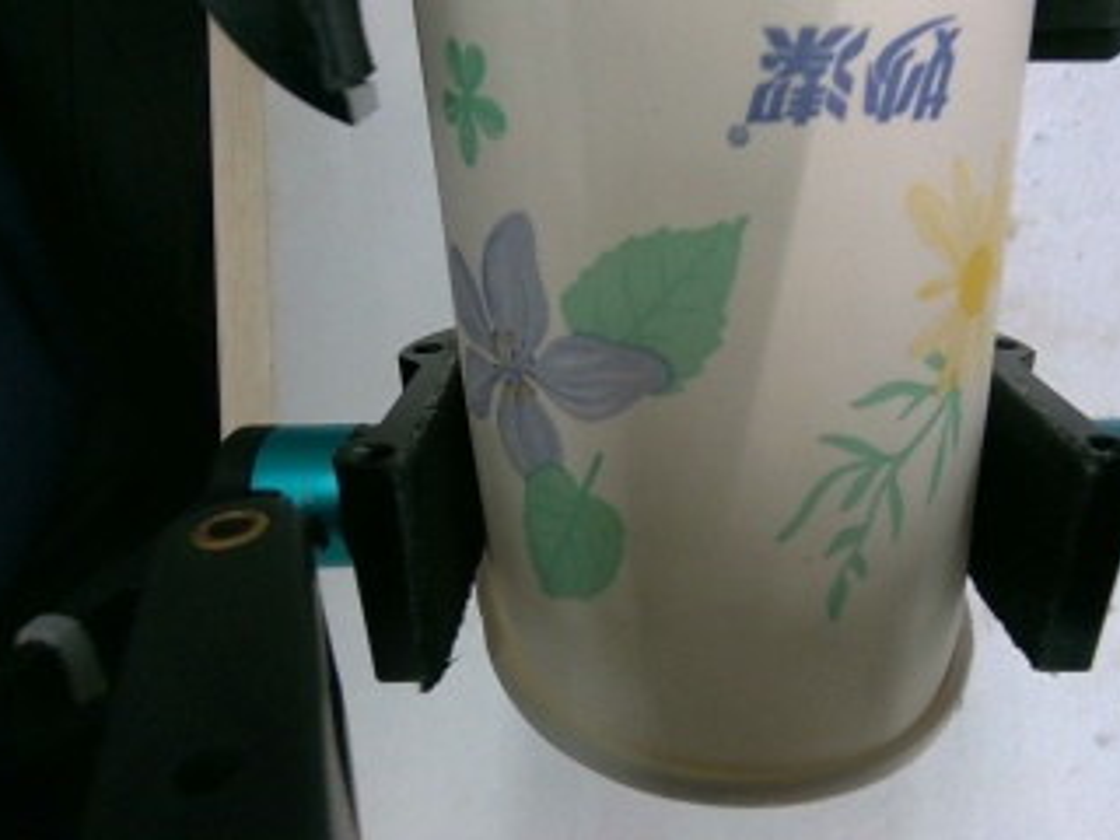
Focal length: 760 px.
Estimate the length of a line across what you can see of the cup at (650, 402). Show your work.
Real size ≈ 5.6 cm
Edge pixels: (470, 402), (985, 402)
Apparent size = 985 − 470 = 515 px
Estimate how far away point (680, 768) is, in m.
0.085
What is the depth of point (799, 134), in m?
0.062
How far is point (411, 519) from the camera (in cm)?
7.8
